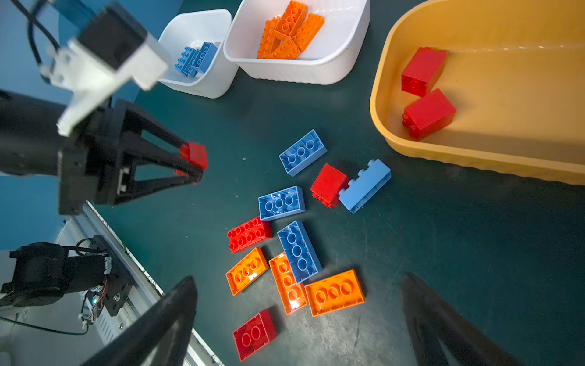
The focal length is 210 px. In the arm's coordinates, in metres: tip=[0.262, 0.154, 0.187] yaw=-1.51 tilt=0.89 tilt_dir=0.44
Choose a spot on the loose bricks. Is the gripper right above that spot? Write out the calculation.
Loose bricks: pixel (334, 293)
Going straight down, the gripper lands at: (351, 270)
Offset right in the image ≈ -0.024 m
Offset up in the image ≈ -0.025 m
Image right, in the arm's axes = (cos(yaw), sin(yaw)) = (cos(-1.51), sin(-1.51)) = (0.061, -0.998)
Image up, in the arm's axes = (-sin(yaw), cos(yaw)) = (0.998, 0.061)
Move = offset right × image right + offset up × image up = -0.024 × (0.061, -0.998) + (-0.025) × (0.998, 0.061) = (-0.026, 0.022) m
Goal = tip + move = (0.262, 0.154) + (-0.026, 0.022) = (0.236, 0.176) m
Length of the move = √((-0.026)² + 0.022²) = 0.034 m
Lined up (within 0.02 m)? 0.034 ≥ 0.02, so no
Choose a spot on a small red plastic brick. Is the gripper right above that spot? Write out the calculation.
Small red plastic brick: pixel (194, 155)
Going straight down, the gripper lands at: (351, 270)
Offset right in the image ≈ -0.134 m
Offset up in the image ≈ 0.108 m
Image right, in the arm's axes = (cos(yaw), sin(yaw)) = (cos(-1.51), sin(-1.51)) = (0.061, -0.998)
Image up, in the arm's axes = (-sin(yaw), cos(yaw)) = (0.998, 0.061)
Move = offset right × image right + offset up × image up = -0.134 × (0.061, -0.998) + 0.108 × (0.998, 0.061) = (0.100, 0.140) m
Goal = tip + move = (0.262, 0.154) + (0.100, 0.140) = (0.362, 0.294) m
Length of the move = √(0.100² + 0.140²) = 0.172 m
Lined up (within 0.02 m)? 0.172 ≥ 0.02, so no
